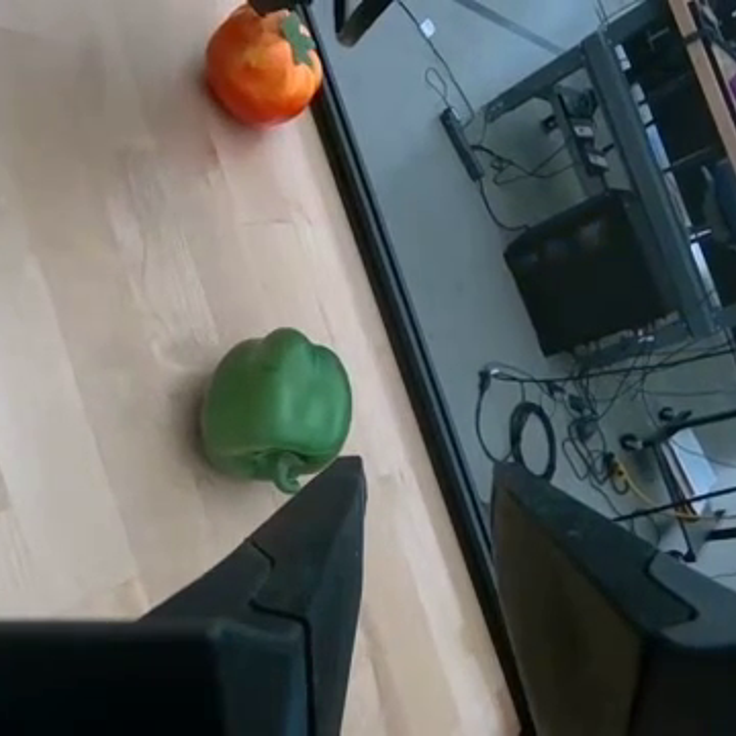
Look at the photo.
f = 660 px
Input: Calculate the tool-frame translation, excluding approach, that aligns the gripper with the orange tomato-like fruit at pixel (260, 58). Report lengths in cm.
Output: 8.7cm left and 9.6cm up
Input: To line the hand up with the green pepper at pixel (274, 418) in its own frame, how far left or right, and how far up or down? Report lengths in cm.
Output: 6.2cm left and 8.5cm down
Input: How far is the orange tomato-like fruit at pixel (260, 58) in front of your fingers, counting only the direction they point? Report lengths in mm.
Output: Around 382mm
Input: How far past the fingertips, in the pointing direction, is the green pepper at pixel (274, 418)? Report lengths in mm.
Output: Around 211mm
